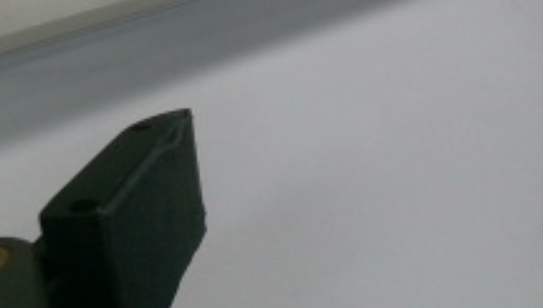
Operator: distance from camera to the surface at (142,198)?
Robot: ~8.4 cm
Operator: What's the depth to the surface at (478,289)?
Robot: ~21.8 cm
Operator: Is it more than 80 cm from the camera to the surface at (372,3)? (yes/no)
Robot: No
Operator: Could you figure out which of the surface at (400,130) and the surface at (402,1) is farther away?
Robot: The surface at (402,1)
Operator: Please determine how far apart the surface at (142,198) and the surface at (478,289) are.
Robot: ~17.7 cm
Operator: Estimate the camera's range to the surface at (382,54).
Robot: ~29.1 cm
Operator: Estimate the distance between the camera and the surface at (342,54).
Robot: ~28.6 cm
